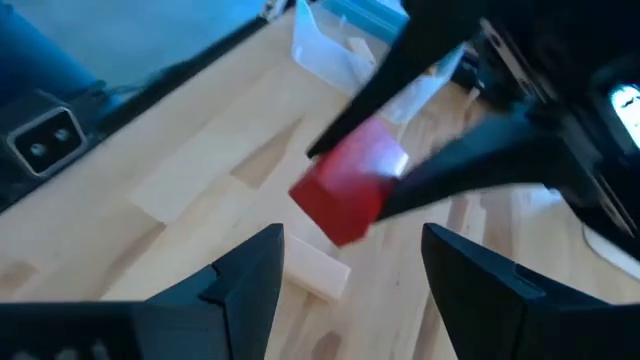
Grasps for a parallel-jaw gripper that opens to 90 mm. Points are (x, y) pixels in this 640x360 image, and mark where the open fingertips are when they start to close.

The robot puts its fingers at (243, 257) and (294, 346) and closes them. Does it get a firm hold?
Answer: No

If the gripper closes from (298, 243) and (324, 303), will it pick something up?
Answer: No

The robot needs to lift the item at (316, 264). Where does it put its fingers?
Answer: [[296, 302], [323, 246]]

